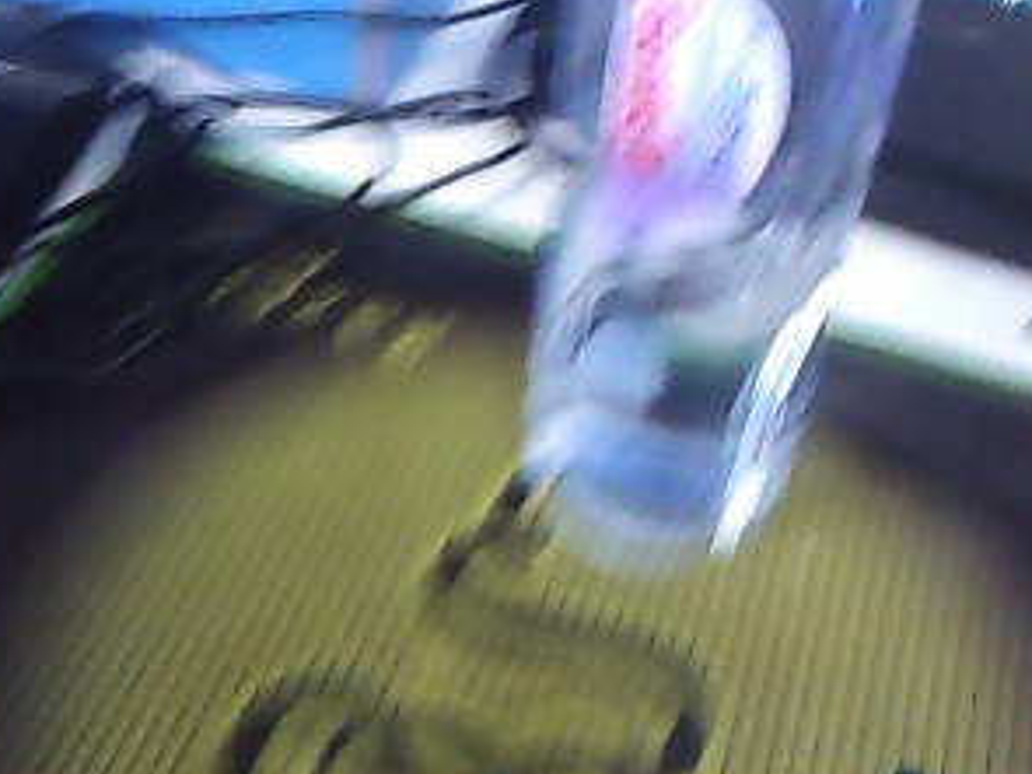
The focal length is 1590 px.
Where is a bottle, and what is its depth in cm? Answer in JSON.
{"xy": [736, 29], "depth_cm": 25.3}
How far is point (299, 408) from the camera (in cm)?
36.9
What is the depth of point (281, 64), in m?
0.444
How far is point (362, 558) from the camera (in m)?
0.338
